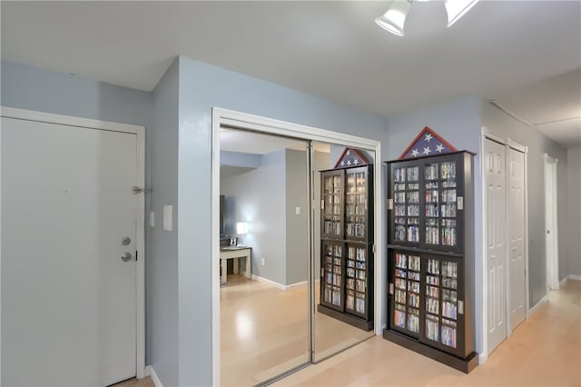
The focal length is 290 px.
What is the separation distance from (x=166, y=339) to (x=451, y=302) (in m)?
2.35

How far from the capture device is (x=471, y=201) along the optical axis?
263cm

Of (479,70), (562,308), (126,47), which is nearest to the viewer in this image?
(126,47)

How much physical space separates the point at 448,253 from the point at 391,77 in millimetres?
1593

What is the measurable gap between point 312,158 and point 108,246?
1840 millimetres

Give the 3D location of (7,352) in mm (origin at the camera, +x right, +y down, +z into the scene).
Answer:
(-1862, 1049, 1939)

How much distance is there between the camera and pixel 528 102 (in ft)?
9.26

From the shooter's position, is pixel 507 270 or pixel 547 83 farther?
pixel 507 270

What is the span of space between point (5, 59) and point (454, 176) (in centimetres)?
344

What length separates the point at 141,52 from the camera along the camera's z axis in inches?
73.6

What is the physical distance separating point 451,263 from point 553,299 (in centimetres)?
305

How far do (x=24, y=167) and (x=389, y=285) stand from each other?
10.9 feet

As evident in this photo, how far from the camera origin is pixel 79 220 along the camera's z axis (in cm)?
220

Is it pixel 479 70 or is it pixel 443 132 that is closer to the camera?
pixel 479 70

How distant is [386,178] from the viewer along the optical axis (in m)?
3.23

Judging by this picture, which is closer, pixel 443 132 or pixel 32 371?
pixel 32 371

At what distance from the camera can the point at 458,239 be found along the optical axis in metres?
2.54

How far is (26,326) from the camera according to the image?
2.01 meters

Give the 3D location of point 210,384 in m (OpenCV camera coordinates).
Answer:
(-0.54, 1.28, 1.97)

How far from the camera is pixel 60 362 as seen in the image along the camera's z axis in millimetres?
2107

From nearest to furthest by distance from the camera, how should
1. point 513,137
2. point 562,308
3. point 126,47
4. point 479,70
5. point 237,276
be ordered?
point 126,47
point 479,70
point 237,276
point 513,137
point 562,308

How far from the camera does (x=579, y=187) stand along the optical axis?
5.20 meters

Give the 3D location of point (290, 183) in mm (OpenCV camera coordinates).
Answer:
(-5, -114, 3219)
